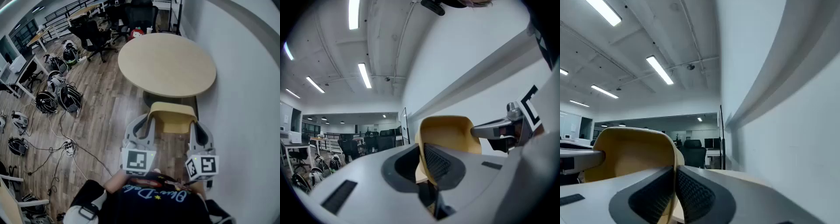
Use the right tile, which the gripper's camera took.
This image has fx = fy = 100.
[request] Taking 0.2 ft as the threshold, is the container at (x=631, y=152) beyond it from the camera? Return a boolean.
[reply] true
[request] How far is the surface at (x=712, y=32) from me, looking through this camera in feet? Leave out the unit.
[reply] 6.1
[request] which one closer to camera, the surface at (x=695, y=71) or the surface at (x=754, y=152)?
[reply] surface at (x=754, y=152)
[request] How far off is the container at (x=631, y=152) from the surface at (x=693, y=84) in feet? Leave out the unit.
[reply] 12.9
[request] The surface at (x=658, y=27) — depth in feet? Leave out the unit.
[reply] 5.4
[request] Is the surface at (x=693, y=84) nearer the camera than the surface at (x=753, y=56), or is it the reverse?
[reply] surface at (x=753, y=56)
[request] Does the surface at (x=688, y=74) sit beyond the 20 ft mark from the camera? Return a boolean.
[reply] false
